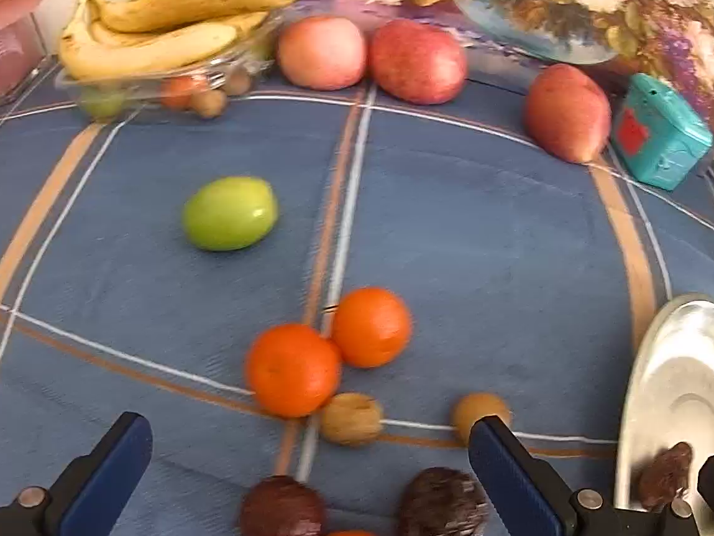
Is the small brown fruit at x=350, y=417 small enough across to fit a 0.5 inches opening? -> No
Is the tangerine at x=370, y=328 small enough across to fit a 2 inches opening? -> Yes
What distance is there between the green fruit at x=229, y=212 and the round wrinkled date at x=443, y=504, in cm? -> Roughly 16.7 centimetres in a straight line.
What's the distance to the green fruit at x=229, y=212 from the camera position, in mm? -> It's roughly 190 millimetres from the lens.
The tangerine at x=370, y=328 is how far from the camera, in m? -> Looks like 0.159 metres.
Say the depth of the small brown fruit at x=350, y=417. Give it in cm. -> Approximately 14.9 centimetres.
